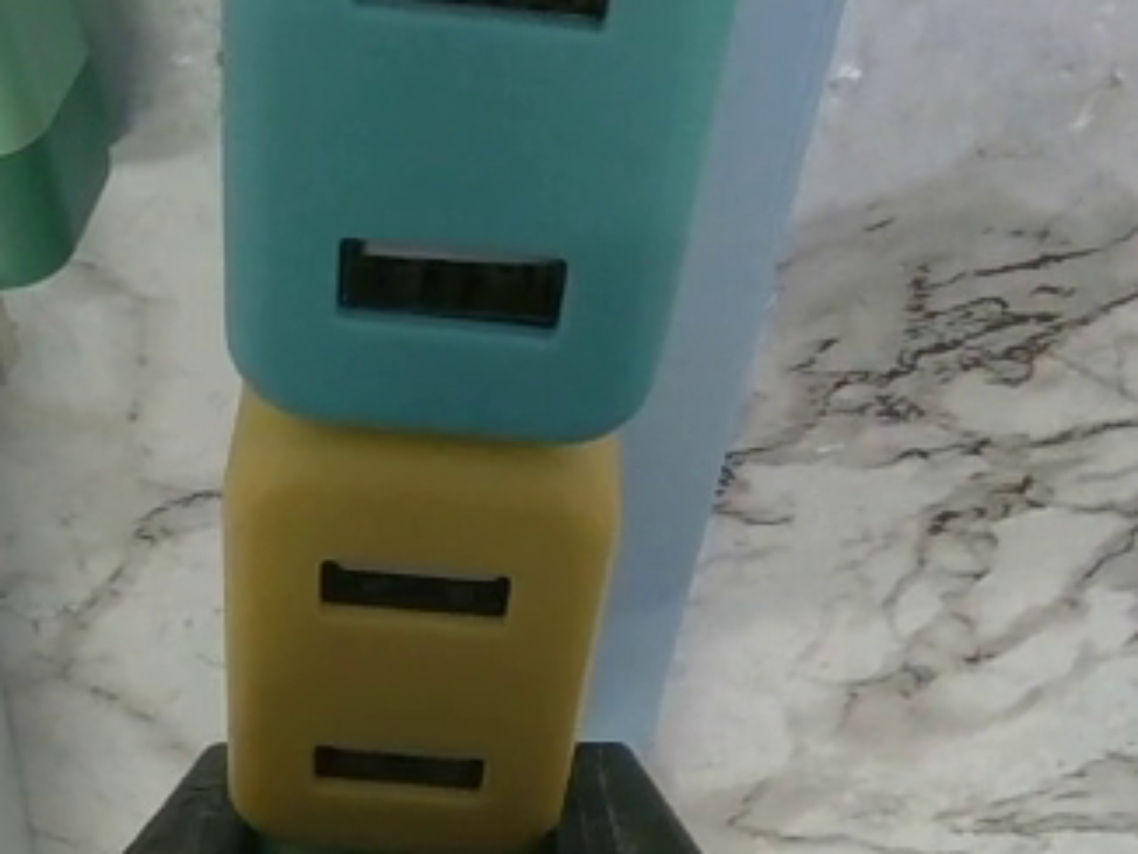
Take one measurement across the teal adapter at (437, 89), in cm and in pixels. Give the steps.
Real size ≈ 2.5 cm
Opposite edges: (225, 89), (716, 89)
Size in the image = 716 - 225 = 491 px
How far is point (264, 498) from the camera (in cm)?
9.5
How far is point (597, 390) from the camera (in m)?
0.089
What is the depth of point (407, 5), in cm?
7.3
